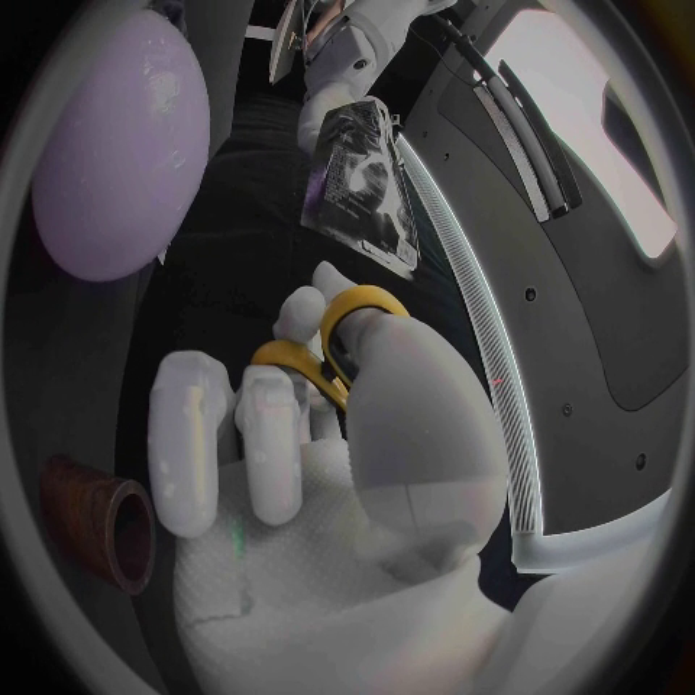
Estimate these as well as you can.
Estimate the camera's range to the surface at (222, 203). Approx. 0.710 m.
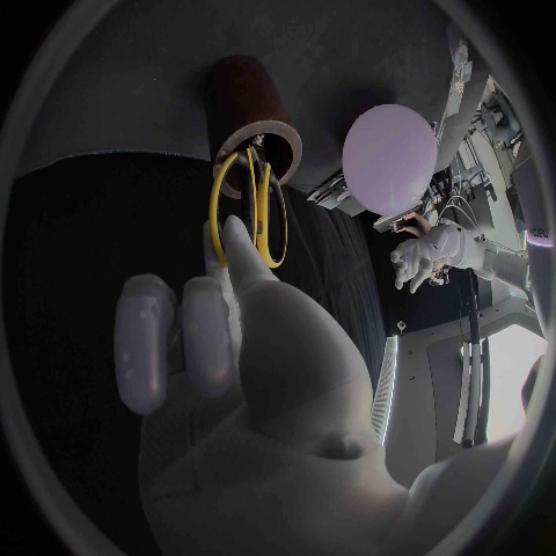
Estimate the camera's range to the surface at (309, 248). Approx. 0.972 m.
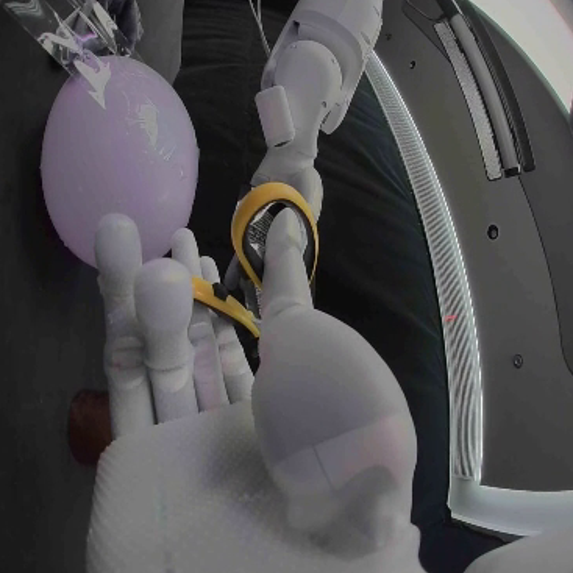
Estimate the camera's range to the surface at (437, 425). Approx. 1.026 m.
